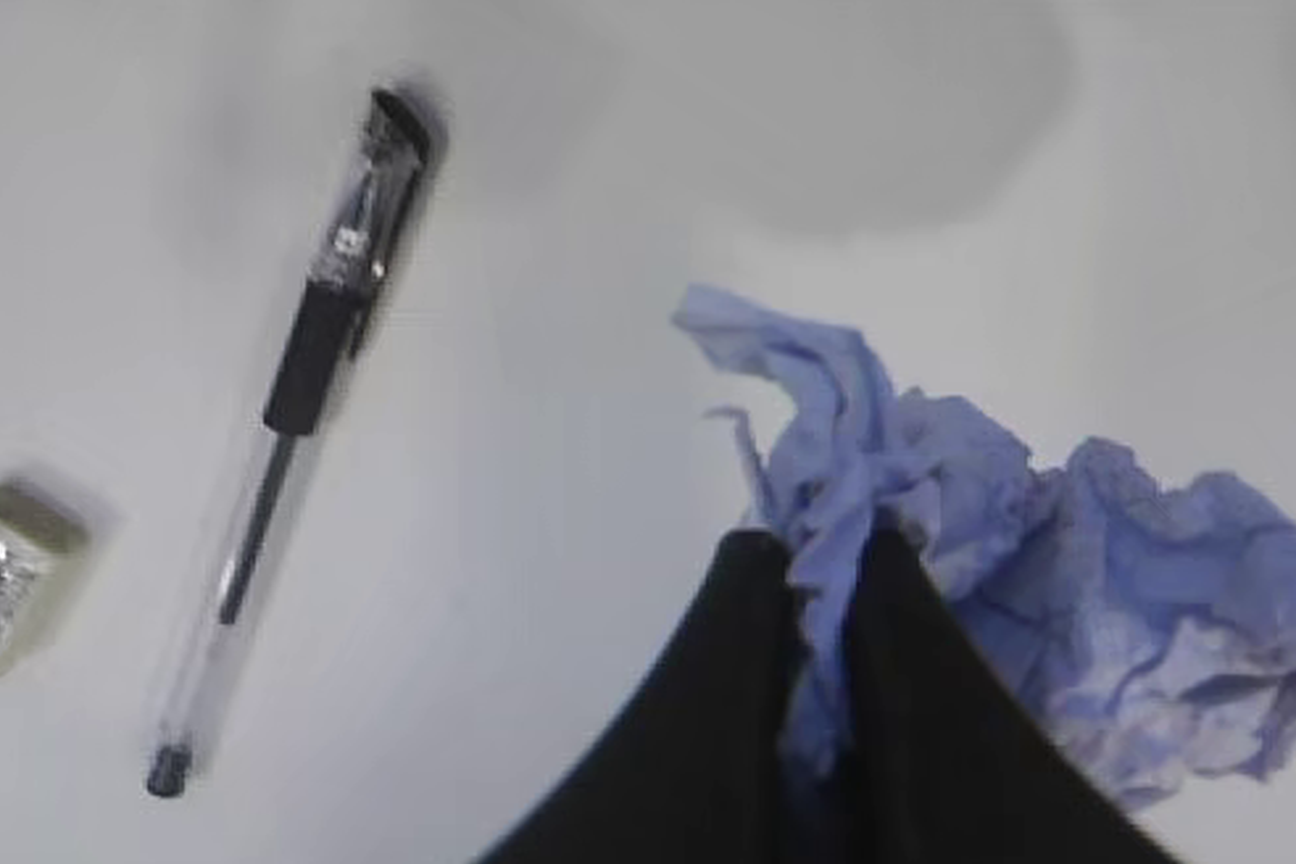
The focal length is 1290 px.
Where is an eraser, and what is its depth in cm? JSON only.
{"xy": [11, 567], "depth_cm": 25.8}
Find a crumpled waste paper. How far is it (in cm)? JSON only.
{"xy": [1105, 591], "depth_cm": 11.4}
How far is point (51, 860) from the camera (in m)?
0.281
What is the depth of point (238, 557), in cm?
26.4
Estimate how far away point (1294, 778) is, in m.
0.266
